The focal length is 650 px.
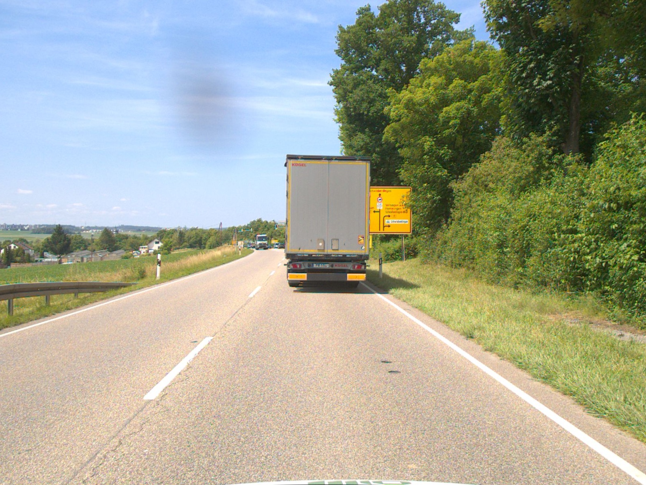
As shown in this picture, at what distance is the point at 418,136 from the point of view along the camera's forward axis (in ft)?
115

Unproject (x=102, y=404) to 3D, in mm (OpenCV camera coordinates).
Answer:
(-2112, 1475, 6250)

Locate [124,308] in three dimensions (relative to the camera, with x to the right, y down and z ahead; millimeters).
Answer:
(-4929, 1558, 16229)

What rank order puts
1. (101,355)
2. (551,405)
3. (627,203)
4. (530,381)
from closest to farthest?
(551,405) < (530,381) < (101,355) < (627,203)

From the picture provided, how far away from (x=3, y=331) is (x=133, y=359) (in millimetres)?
4996

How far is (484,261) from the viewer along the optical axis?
23.8 meters

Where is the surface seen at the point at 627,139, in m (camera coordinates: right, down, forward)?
(6.15, -1.99, 13.15)

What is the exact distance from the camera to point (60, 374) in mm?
7879

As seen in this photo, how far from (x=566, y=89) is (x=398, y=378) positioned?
16026mm

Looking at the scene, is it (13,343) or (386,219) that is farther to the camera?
(386,219)

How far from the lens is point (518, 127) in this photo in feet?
72.1

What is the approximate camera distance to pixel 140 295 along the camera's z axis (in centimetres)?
2065

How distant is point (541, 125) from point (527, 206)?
13.4 feet

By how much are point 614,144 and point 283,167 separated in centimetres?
905

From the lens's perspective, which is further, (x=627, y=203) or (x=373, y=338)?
(x=627, y=203)

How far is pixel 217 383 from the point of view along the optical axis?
7027 mm

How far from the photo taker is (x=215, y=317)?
13.6 meters

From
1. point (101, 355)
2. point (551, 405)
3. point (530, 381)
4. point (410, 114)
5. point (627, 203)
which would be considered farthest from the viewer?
point (410, 114)

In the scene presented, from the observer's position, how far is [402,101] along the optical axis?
3457 cm

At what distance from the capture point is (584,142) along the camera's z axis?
78.6 feet

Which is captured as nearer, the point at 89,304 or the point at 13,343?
the point at 13,343

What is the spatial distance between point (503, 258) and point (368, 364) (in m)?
13.3

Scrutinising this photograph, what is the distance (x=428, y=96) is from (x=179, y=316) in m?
23.4
